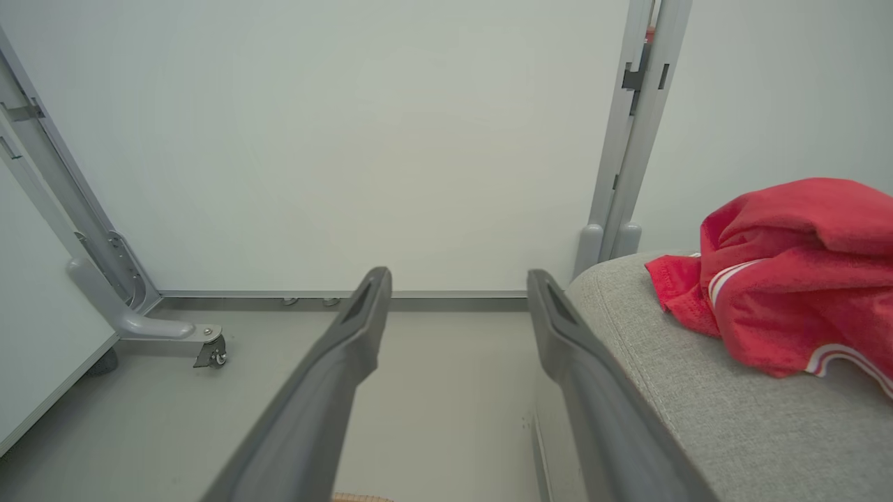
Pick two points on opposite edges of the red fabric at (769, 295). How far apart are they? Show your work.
Real size ≈ 13.1 cm
Endpoints: (769, 188), (769, 374)
Apparent size = 374 - 188 = 186 px
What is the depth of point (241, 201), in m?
0.645
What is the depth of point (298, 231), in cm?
68.0
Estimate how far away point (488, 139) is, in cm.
56.7
